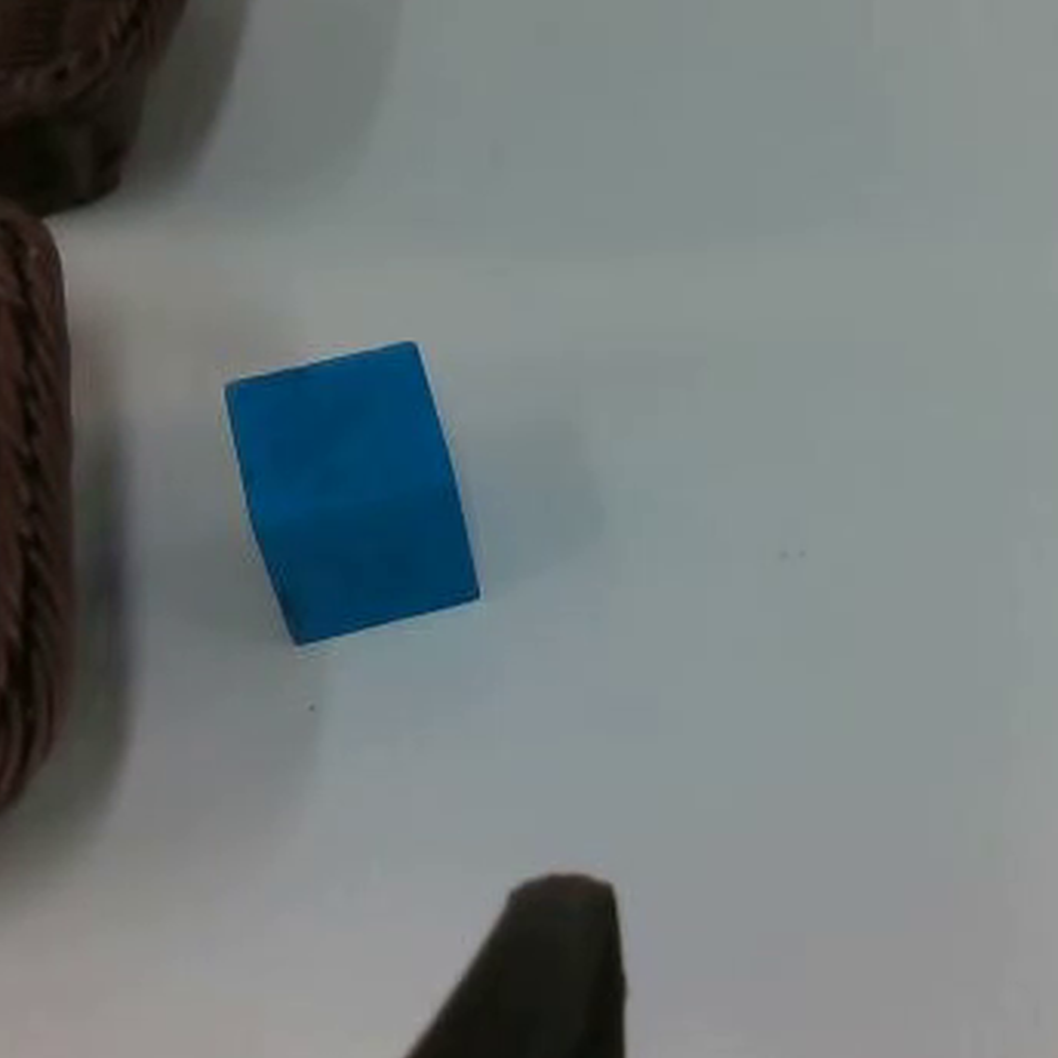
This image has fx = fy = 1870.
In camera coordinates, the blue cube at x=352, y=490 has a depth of 44.2 cm.
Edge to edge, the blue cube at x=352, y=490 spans 4.8 cm.
